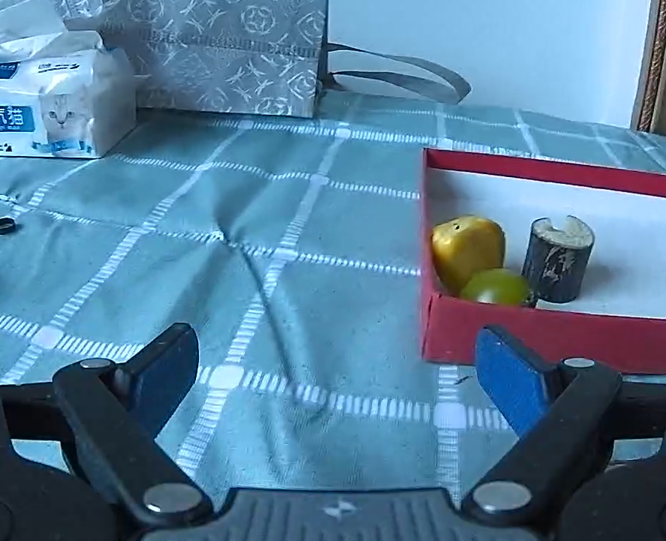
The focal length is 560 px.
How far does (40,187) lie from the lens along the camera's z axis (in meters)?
0.353

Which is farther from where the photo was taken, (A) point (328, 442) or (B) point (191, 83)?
(B) point (191, 83)

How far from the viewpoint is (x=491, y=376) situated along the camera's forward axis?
13.3cm

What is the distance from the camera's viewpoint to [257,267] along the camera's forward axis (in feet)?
0.979

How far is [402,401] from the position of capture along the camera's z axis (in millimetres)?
222

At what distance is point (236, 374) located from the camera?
227 mm

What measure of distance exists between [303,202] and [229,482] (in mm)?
223

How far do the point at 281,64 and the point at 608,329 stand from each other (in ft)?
1.286

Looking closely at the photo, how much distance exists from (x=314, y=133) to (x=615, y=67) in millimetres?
497

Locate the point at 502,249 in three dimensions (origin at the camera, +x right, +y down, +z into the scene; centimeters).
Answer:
(8.5, -0.9, 27.4)

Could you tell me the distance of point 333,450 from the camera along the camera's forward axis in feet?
0.647

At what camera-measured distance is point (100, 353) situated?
22.8 centimetres

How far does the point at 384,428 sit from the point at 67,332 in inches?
5.77

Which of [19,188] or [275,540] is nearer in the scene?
[275,540]

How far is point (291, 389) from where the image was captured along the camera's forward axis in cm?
22.1

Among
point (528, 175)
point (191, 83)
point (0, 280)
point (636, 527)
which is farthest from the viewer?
point (191, 83)

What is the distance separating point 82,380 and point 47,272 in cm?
21.1

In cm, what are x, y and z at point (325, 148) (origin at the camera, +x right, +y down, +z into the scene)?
(-0.6, -10.1, 45.9)

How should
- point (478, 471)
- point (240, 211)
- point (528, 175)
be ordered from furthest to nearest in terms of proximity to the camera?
point (528, 175), point (240, 211), point (478, 471)

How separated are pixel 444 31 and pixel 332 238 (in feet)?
1.723

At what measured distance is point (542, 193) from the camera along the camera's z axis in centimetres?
38.0

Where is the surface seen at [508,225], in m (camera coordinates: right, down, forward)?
(0.114, -0.028, 0.351)

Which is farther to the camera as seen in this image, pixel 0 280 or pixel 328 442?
pixel 0 280
